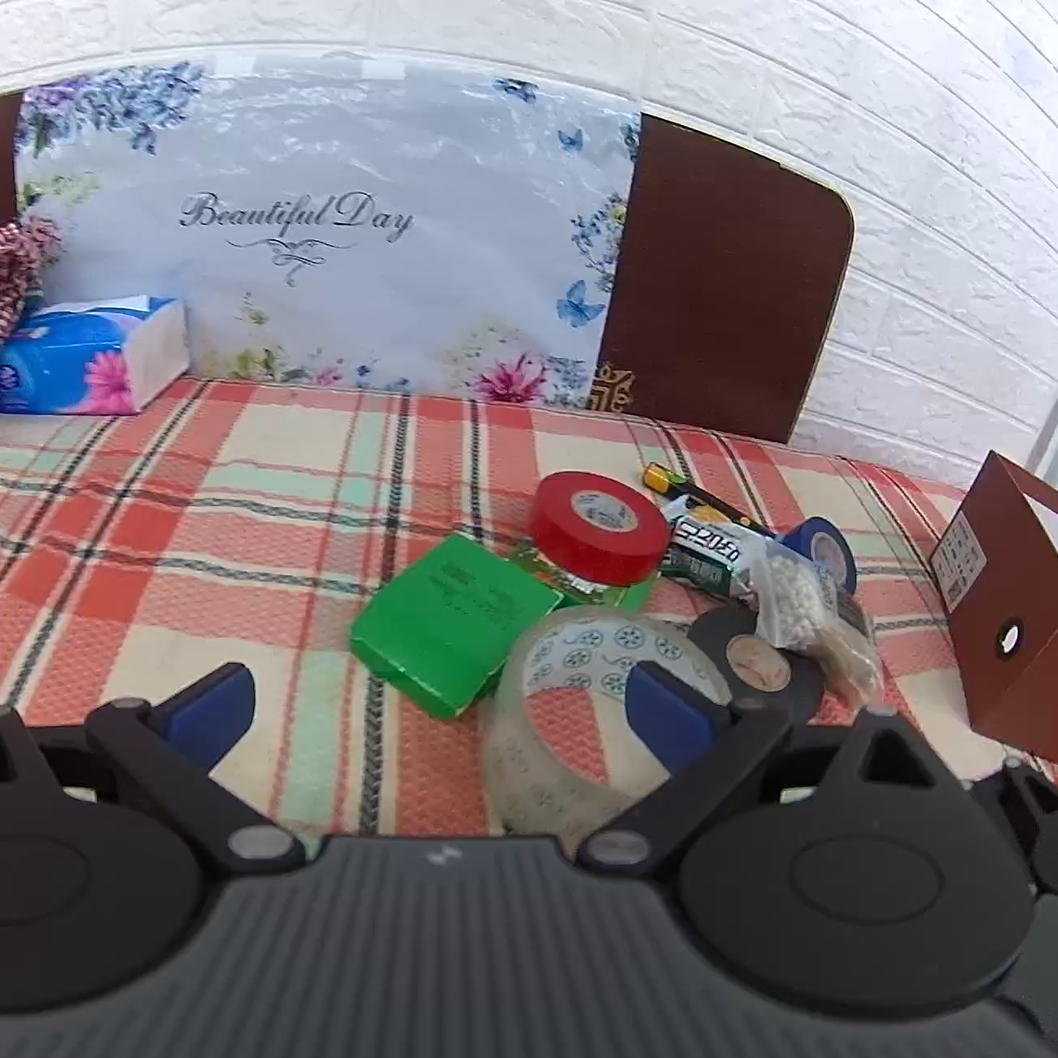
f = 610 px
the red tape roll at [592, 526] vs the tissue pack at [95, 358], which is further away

The tissue pack.

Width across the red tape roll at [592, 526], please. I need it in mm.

Approx. 69 millimetres.

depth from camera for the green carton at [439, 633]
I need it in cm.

Approx. 23.7 centimetres.

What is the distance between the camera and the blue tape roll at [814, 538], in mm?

Approx. 319 millimetres.

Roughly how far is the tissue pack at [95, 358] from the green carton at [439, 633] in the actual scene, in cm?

Approx. 29.8 centimetres.

